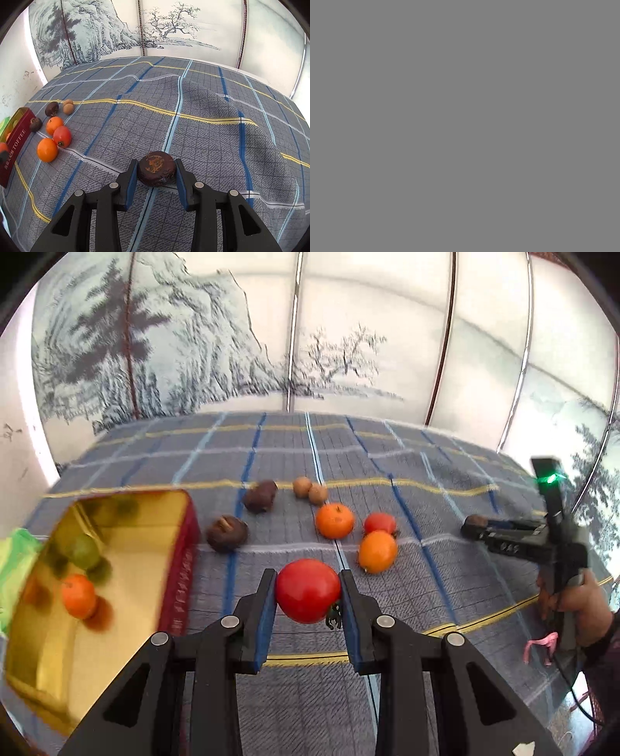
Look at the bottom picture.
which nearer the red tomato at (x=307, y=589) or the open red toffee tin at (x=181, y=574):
The red tomato.
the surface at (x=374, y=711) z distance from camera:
12 centimeters.
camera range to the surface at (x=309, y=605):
10 centimeters.
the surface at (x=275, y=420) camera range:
52 centimeters.
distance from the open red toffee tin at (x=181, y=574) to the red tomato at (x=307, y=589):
12 centimeters.
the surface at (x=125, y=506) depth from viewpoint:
21 centimeters.
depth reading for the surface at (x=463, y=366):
59 centimeters.
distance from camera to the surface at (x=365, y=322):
52 centimeters.
